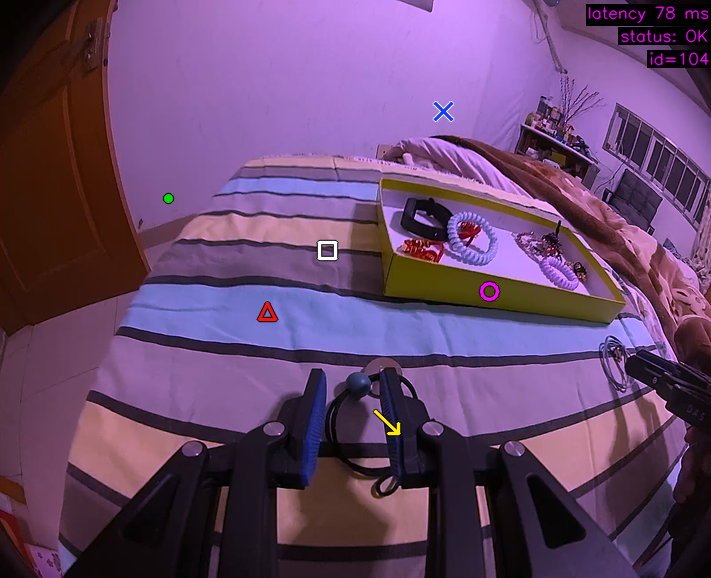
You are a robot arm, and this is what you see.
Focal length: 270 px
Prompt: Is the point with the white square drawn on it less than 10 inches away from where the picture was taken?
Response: Yes.

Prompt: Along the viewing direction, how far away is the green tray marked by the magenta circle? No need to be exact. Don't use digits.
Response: Seven inches.

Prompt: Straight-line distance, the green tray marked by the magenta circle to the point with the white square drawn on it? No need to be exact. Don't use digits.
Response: Five inches.

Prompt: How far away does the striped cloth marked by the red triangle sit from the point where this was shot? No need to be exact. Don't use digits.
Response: Six inches.

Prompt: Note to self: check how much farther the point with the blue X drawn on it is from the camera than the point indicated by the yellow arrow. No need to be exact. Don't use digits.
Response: Forty-six inches.

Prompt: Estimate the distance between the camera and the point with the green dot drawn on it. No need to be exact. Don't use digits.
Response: Thirty-six inches.

